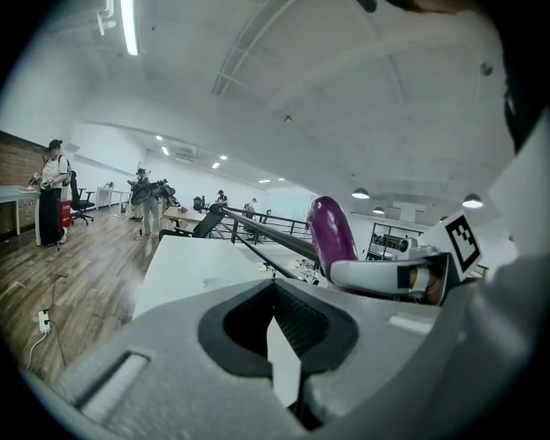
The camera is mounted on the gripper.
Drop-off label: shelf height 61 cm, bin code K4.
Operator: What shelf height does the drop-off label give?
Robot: 61 cm
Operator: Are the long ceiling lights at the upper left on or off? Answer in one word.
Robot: On
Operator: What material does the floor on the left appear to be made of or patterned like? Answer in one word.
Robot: Wood
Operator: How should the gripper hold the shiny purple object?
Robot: Grip it gently around its middle so its smooth skin isn't bruised and it doesn't slip.
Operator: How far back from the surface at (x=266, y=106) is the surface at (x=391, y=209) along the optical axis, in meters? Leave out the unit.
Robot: 2.57
